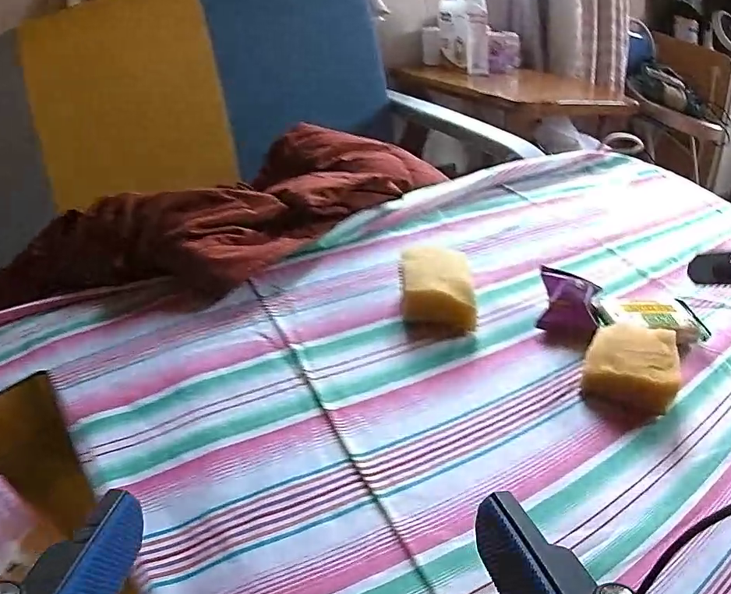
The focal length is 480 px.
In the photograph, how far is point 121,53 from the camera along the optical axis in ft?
2.500

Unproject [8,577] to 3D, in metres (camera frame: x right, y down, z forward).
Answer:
(-0.191, 0.147, 0.171)

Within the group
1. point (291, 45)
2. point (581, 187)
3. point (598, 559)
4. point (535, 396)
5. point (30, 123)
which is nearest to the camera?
point (598, 559)

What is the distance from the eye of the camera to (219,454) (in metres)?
0.262

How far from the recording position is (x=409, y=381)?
1.035 feet

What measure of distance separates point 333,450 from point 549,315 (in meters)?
0.201

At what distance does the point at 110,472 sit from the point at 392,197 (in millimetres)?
390

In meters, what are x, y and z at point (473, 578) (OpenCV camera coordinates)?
(0.056, 0.133, 0.199)

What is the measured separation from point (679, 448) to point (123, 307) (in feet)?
1.511

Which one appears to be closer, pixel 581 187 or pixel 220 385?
pixel 220 385

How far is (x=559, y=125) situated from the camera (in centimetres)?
109.9

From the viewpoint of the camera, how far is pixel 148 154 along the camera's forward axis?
0.843 metres

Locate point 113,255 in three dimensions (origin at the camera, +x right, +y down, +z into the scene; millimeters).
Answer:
(-235, -45, 407)

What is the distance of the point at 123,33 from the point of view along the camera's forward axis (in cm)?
75.2

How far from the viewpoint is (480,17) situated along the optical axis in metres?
1.132

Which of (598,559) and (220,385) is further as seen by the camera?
(220,385)

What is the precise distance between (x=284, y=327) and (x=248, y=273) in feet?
0.196

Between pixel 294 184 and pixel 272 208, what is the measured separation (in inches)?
2.11

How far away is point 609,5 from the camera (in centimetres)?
126.0

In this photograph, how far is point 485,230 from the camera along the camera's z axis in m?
0.496

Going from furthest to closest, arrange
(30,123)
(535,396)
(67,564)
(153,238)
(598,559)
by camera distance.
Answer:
(30,123)
(153,238)
(535,396)
(598,559)
(67,564)

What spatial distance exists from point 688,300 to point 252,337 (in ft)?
1.357

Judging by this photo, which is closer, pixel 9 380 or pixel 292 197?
pixel 9 380
